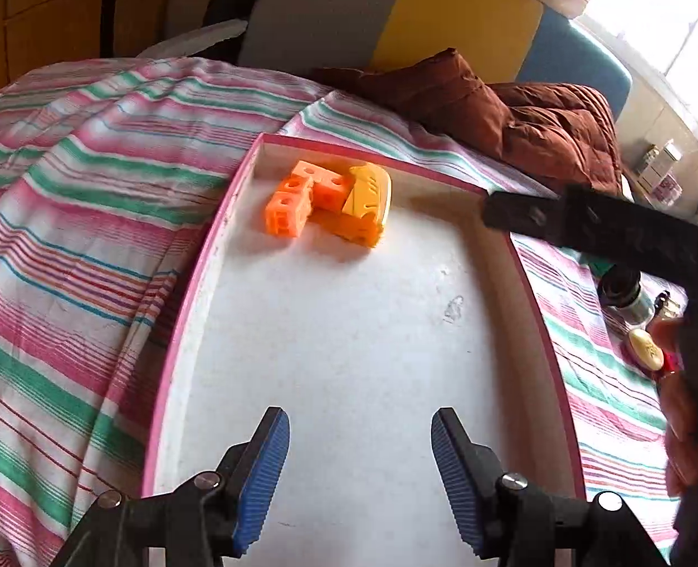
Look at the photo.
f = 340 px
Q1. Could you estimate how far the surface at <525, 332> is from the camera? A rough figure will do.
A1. Around 192 mm

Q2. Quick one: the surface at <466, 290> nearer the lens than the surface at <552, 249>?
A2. Yes

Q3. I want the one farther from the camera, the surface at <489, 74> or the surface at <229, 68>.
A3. The surface at <489, 74>

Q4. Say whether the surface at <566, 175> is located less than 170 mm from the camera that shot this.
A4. No

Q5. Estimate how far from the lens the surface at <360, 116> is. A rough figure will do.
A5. Around 363 mm

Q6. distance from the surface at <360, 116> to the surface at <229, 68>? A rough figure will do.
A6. Around 219 mm

